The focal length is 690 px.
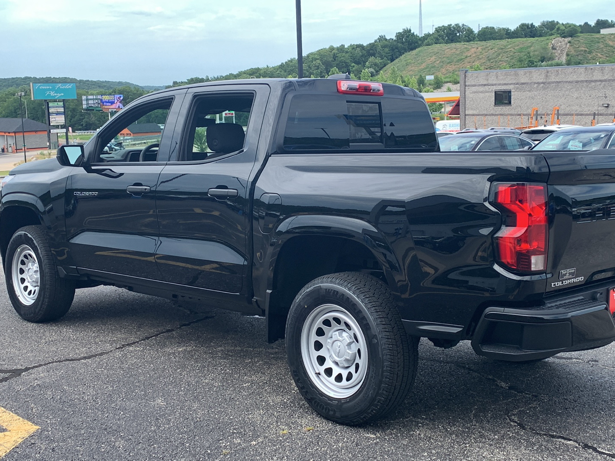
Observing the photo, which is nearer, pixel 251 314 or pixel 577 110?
pixel 251 314

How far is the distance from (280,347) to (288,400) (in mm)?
1128

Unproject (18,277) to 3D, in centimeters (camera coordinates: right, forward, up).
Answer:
(-255, 629, -41)

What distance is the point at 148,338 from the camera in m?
5.65

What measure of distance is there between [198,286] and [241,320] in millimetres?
1525

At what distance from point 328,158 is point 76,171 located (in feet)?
8.45

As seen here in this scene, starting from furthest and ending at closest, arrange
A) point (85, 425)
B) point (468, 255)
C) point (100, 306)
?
point (100, 306), point (85, 425), point (468, 255)

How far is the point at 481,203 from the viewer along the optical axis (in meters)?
3.22

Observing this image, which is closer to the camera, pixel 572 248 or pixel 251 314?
pixel 572 248

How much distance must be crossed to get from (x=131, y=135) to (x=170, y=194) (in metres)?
1.12

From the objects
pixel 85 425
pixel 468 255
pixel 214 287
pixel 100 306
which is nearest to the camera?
pixel 468 255

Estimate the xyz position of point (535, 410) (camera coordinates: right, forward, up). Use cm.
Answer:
(132, 394, -104)

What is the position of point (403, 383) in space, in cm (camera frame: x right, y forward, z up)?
(50, 357, -80)

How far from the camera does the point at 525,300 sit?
10.6 ft

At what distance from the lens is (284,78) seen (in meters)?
4.63

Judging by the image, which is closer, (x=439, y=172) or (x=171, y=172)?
(x=439, y=172)

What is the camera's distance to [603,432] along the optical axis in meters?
3.60

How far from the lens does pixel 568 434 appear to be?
3.59 metres

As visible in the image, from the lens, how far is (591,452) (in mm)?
3363

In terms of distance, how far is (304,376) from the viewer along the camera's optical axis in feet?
13.0

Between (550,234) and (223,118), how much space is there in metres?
2.63

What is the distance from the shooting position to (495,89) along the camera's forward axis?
6418 centimetres

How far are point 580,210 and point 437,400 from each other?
4.93ft
